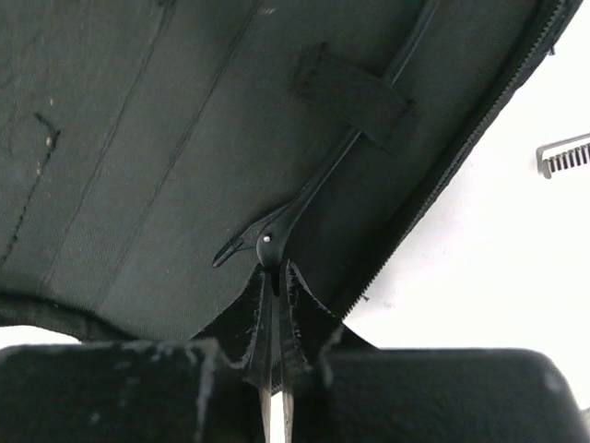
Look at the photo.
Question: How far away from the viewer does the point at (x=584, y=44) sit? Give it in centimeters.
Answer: Around 13.1 centimeters.

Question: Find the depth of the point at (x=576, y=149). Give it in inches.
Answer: 5.5 inches, roughly.

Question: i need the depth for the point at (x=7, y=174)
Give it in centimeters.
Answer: 12.7 centimeters, roughly.

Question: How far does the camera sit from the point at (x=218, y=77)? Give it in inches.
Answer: The camera is 4.9 inches from the point at (x=218, y=77).

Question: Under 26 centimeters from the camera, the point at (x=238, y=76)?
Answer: Yes.

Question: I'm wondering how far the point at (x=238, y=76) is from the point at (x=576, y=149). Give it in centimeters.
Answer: 11.9 centimeters or so.

